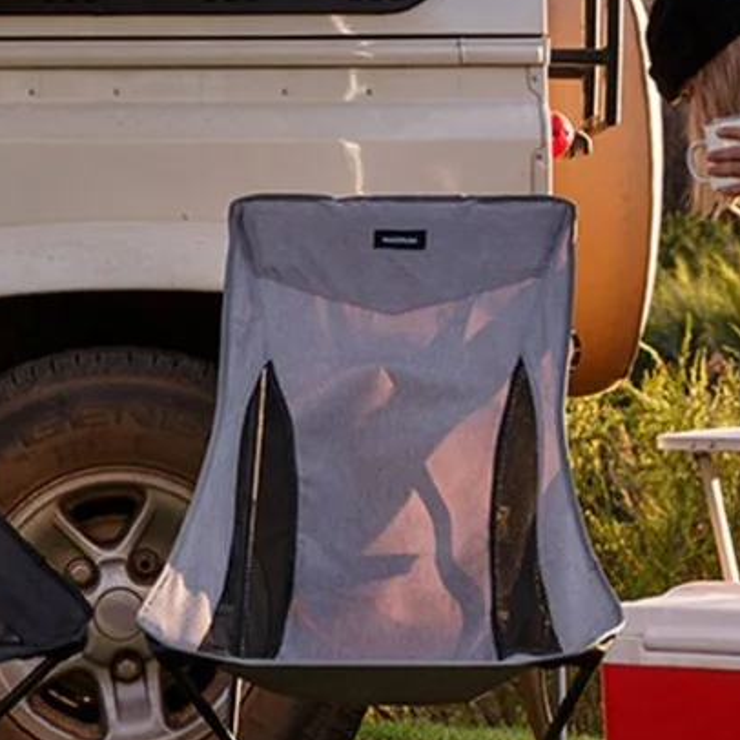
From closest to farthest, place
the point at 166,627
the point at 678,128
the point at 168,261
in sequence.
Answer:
the point at 166,627
the point at 168,261
the point at 678,128

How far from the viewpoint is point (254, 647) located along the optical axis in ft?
13.6

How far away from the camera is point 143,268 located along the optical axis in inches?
179

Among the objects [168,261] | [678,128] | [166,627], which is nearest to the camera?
[166,627]

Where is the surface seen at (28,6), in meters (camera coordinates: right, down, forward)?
(-0.60, -0.64, 4.65)

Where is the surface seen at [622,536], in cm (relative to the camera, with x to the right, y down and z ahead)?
(73, 49, 776)

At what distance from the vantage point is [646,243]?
509 cm

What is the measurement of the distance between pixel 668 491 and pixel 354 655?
3.73 m

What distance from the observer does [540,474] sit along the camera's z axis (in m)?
4.23

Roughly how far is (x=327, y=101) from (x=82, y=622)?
113 centimetres

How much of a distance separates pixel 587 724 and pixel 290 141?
3.31 m

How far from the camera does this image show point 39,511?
4637mm

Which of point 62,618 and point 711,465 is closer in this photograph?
point 62,618

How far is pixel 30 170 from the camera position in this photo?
4567 mm

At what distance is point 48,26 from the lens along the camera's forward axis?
15.2 ft

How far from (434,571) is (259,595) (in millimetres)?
287

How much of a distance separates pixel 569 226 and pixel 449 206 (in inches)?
8.0

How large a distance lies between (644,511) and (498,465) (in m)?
3.55

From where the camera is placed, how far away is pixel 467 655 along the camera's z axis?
3.99 meters

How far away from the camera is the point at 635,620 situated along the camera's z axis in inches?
170

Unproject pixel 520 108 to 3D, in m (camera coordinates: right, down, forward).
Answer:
(0.26, -0.46, 4.67)

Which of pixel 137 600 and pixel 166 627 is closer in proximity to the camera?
pixel 166 627

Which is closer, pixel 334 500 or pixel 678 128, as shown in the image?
pixel 334 500
